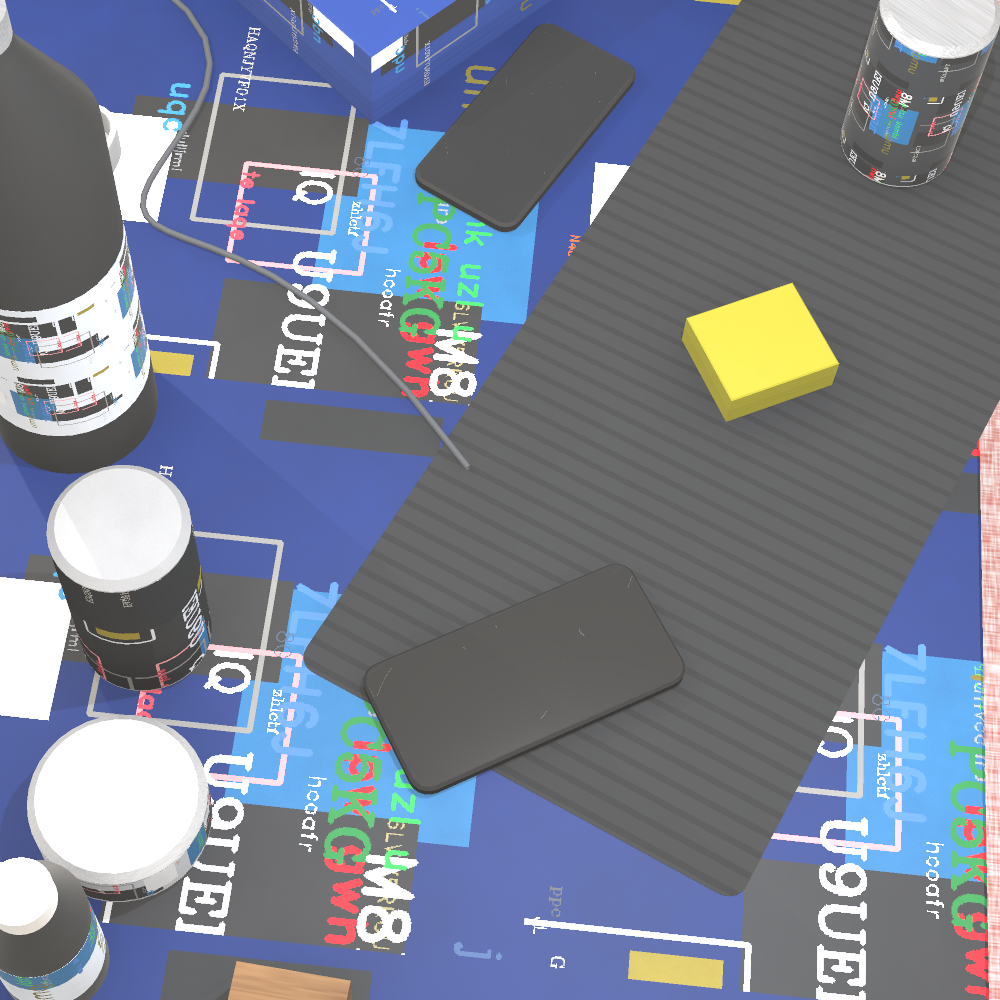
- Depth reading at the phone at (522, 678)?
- about 1.035m
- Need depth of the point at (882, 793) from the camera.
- about 1.023m
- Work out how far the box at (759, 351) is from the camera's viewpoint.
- about 1.116m
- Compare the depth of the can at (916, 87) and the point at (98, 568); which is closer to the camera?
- the point at (98, 568)
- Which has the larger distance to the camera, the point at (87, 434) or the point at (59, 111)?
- the point at (87, 434)
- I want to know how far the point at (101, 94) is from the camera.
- about 1.212m
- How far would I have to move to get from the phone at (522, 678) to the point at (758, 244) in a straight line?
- about 0.309m
